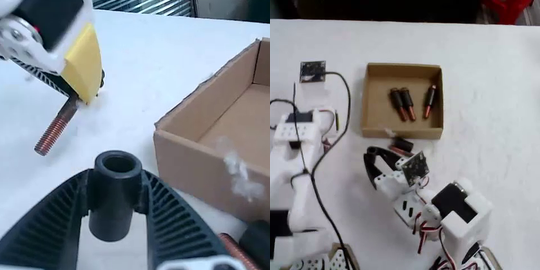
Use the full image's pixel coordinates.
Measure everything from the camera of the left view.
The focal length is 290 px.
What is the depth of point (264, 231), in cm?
14.1
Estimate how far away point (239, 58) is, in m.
0.237
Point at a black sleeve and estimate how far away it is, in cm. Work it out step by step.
Pixel: (113, 214)
Edge pixels: (116, 150), (116, 241)
Apparent span = 241 - 150 = 91 px
Physical span ≈ 4.1 cm
Depth = focal length × physical span / apparent span = 290 × 4.1 / 91 = 13.1 cm
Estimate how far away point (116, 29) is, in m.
0.523
